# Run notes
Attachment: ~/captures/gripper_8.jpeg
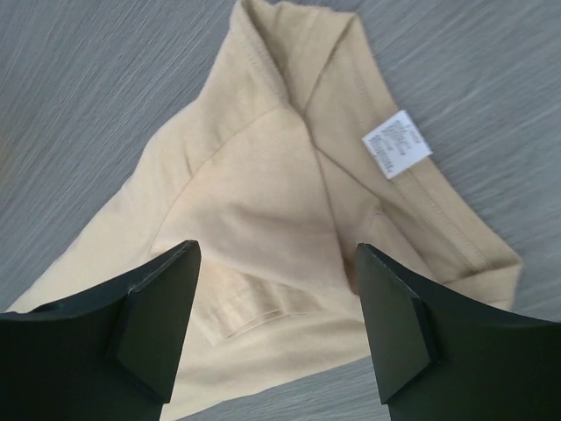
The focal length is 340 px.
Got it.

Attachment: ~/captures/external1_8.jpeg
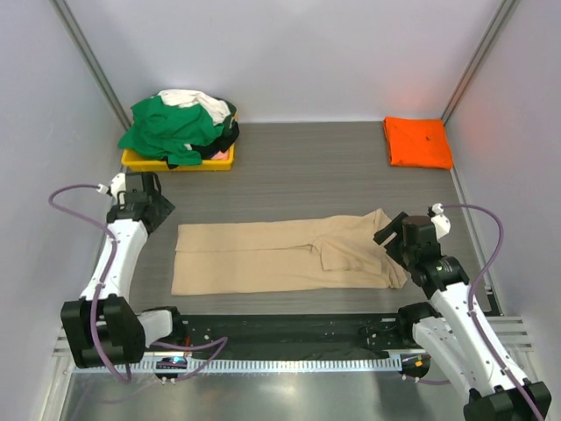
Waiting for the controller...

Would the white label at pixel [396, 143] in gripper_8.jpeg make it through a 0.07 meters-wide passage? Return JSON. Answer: {"result": true}
